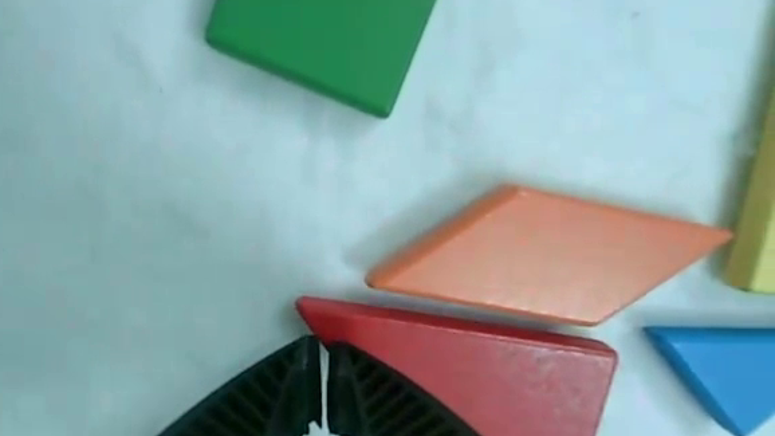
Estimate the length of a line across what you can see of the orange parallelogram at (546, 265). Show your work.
Actual size ~ 2.9 cm
Edges: (537, 318), (560, 193)
Size in pixels = sqrt((560 - 537)**2 + (318 - 193)**2) = 127 px
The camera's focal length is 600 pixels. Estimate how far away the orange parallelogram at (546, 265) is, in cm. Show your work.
Distance = focal length * actual size / size in pixels = 600 * 2.9 / 127 = 13.7 cm
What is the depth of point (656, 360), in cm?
15.3
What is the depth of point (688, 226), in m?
0.137
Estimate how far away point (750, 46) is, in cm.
13.3
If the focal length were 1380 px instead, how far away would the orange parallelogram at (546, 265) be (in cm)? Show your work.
Distance = focal length * actual size / size in pixels = 1380 * 2.9 / 127 = 31.5 cm
